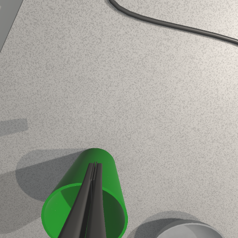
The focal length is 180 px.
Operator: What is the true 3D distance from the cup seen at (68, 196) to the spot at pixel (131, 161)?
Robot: 0.105 metres
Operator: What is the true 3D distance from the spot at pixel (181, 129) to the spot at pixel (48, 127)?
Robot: 0.198 metres
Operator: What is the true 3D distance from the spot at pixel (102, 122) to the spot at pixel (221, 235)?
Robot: 0.259 metres
